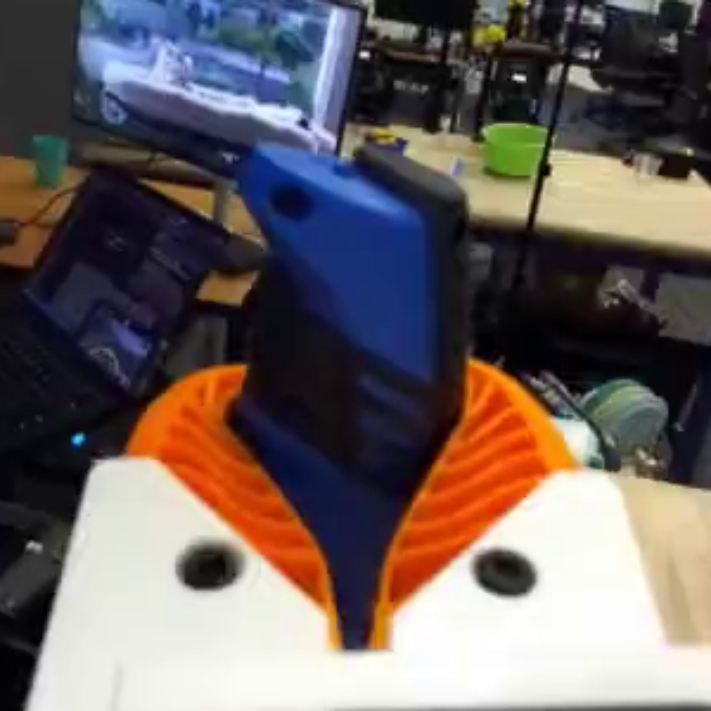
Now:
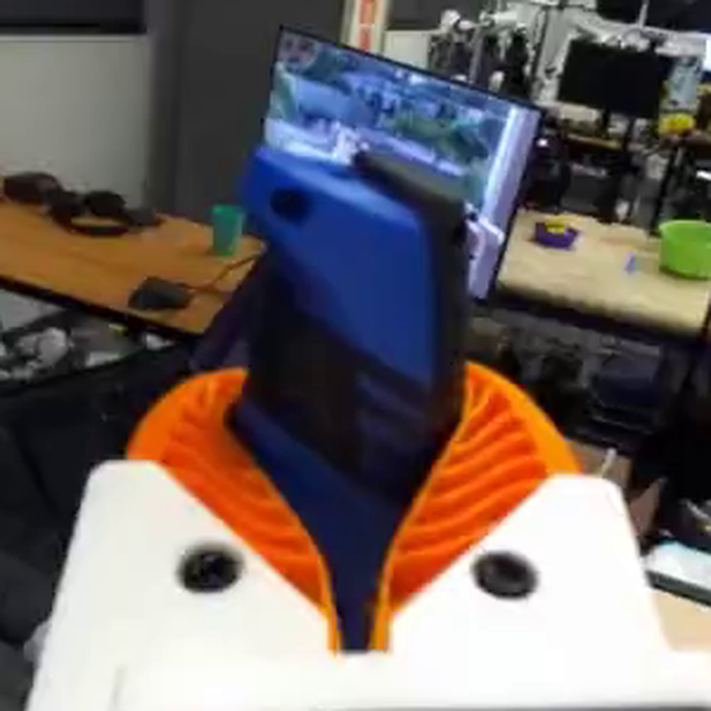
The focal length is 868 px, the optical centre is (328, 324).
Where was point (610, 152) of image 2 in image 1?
[430, 67]
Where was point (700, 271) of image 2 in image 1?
[522, 170]
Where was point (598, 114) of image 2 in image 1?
[416, 31]
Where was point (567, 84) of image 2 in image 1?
[383, 1]
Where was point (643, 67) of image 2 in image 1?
out of view
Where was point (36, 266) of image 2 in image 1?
out of view
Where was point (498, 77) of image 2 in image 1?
out of view
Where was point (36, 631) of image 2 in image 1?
out of view
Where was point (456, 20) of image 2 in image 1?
out of view
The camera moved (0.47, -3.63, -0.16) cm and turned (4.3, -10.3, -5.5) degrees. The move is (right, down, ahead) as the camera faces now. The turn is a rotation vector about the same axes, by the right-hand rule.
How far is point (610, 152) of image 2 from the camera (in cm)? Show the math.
Same point in image 1: (430, 67)
Lens distortion: small
Without the rotation = (430, 67) rotated by (-4.3, 10.3, 5.5) degrees = (612, 146)
Shift in y = 146 - 152 = -6 px, too small to triangulate
Depth by eye ≈ 476.1 cm
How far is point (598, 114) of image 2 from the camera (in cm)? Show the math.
Same point in image 1: (416, 31)
Lens distortion: small
Without the rotation = (416, 31) rotated by (-4.3, 10.3, 5.5) degrees = (600, 110)
Shift in y = 110 - 114 = -4 px, too small to triangulate
Depth by eye ≈ 504.9 cm
